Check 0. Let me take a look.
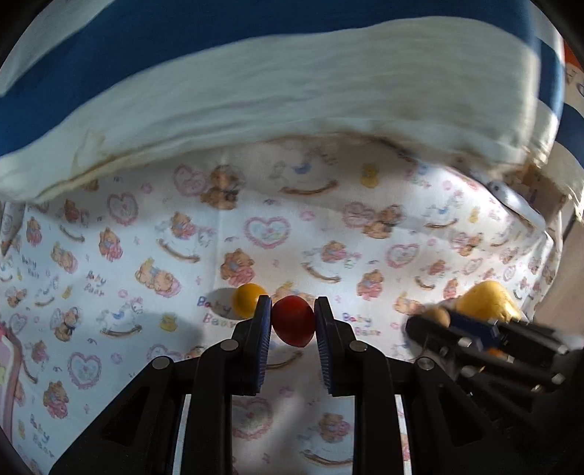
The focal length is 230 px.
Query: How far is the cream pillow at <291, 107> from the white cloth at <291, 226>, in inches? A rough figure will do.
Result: 4
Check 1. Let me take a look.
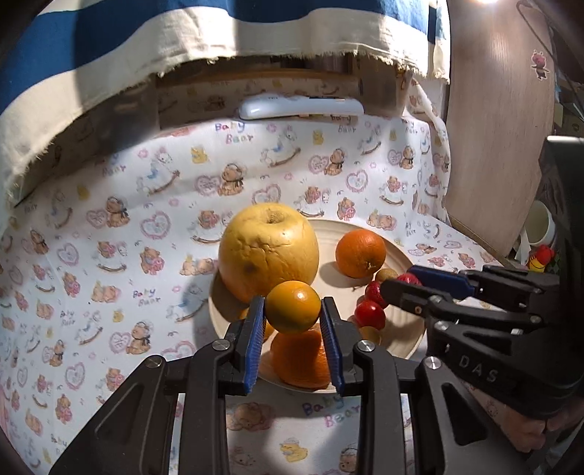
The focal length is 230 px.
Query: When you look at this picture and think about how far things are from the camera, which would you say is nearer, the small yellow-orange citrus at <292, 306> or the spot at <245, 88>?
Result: small yellow-orange citrus at <292, 306>
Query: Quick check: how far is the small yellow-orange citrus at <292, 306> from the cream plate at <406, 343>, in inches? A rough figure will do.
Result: 4
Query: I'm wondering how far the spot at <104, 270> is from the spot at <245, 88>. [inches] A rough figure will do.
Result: 12
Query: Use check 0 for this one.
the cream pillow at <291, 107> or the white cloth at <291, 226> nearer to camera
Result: cream pillow
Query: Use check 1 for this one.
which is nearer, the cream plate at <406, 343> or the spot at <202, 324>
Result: cream plate at <406, 343>
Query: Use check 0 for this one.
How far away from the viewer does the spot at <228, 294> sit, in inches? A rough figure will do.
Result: 7
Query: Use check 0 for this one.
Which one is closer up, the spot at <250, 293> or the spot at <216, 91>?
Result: spot at <216, 91>
